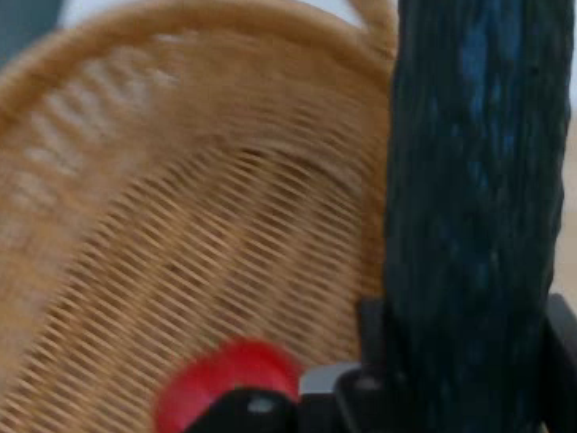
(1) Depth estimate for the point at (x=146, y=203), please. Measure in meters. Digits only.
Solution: 0.465
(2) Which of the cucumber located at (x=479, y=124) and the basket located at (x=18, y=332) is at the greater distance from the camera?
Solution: basket
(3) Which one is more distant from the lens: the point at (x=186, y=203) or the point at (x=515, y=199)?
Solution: point at (x=186, y=203)
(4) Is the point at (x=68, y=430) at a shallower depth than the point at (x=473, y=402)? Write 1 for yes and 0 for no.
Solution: 0
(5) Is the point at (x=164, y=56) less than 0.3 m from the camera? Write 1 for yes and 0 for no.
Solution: 0
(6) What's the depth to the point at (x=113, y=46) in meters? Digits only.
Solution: 0.435
